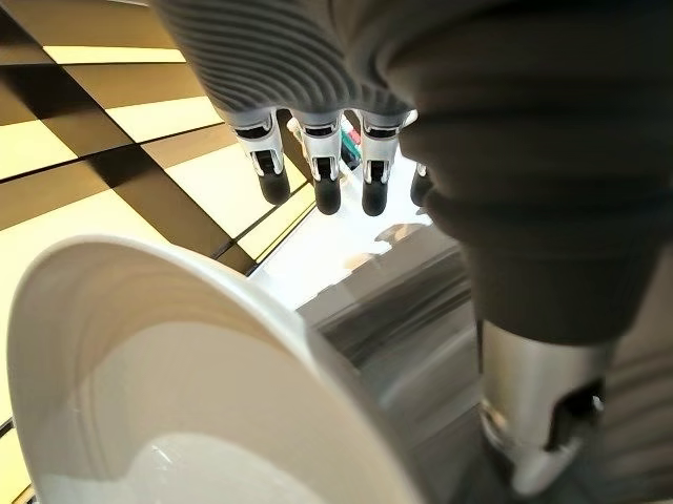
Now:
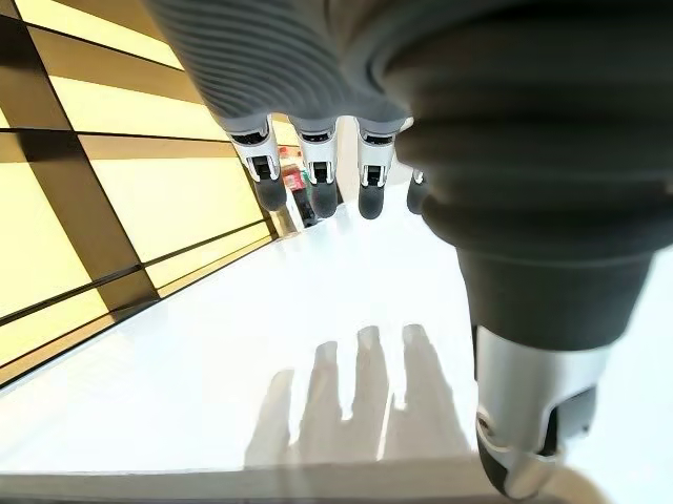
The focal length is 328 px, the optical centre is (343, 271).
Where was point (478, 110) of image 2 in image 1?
on the gripper
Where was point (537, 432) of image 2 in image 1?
on the gripper
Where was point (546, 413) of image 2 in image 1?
on the gripper
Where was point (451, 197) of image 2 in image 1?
on the gripper
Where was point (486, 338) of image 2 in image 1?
on the gripper
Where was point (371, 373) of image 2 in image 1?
hidden
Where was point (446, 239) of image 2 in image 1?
on the gripper
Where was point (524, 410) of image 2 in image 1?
on the gripper
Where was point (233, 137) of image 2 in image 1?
on the gripper
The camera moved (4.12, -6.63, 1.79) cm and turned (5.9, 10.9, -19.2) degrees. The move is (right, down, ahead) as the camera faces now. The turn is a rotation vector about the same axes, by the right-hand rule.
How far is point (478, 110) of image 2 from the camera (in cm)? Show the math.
Match in image 1: it moves with the camera, so can't triangulate
Estimated depth: about 5.0 cm
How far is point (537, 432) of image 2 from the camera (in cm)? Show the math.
Match in image 1: it moves with the camera, so can't triangulate
Estimated depth: about 7.1 cm
